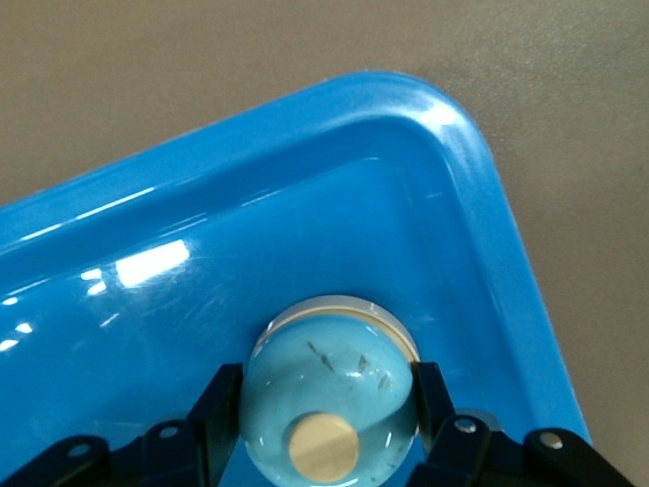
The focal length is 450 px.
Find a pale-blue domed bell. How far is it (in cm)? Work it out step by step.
Position in the image: (329, 382)
Edges: (241, 395), (415, 395)
Apparent span = 415 - 241 = 174 px
Physical span ≈ 5.3 cm
Depth = focal length * physical span / apparent span = 450 * 5.3 / 174 = 13.7 cm
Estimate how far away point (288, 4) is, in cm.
16.2
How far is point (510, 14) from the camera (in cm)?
16.2
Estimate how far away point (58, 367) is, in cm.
16.8
